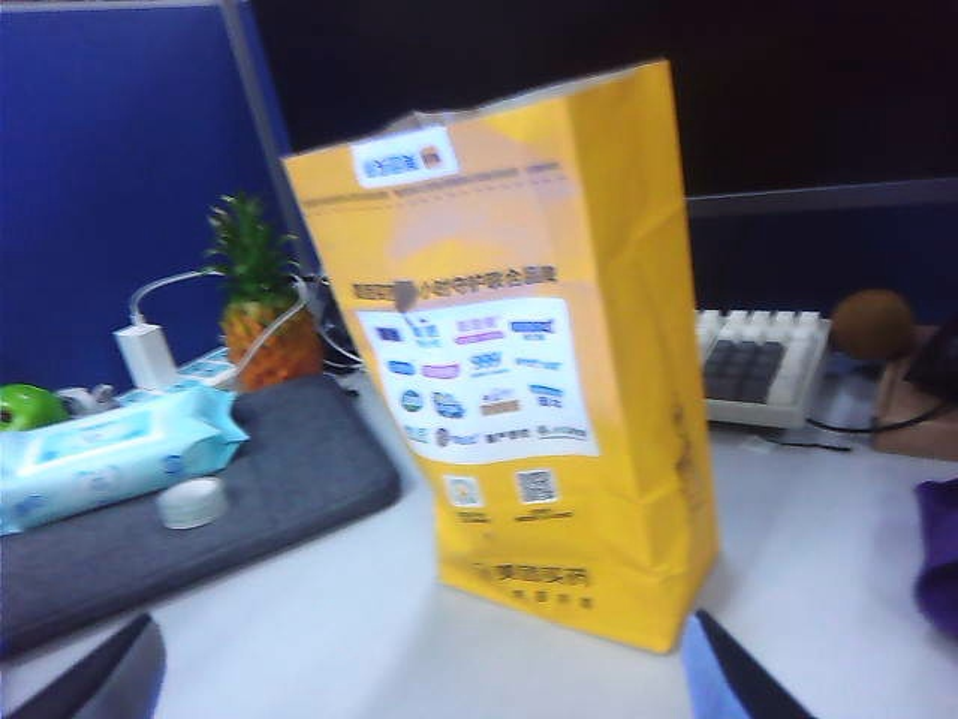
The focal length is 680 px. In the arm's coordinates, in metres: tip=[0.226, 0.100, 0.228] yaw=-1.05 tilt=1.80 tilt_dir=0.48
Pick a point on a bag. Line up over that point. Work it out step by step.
Bag: pixel (524, 345)
Going straight down, the gripper lands: below the image
Offset right in the image ~ 0.017 m
Offset up in the image ~ 0.216 m
Image right, in the arm's axes = (cos(yaw), sin(yaw)) = (cos(-1.05), sin(-1.05)) = (0.498, -0.867)
Image up, in the arm's axes = (-sin(yaw), cos(yaw)) = (0.867, 0.498)
Move = offset right * image right + offset up * image up = 0.017 * (0.498, -0.867) + 0.216 * (0.867, 0.498) = (0.196, 0.093) m
New position = tip + move = (0.226, 0.100) + (0.196, 0.093) = (0.422, 0.193) m
Distance to move = sqrt(0.196**2 + 0.093**2) = 0.217 m
Lined up before the move (within 0.02 m)? 0.217 >= 0.02, so no
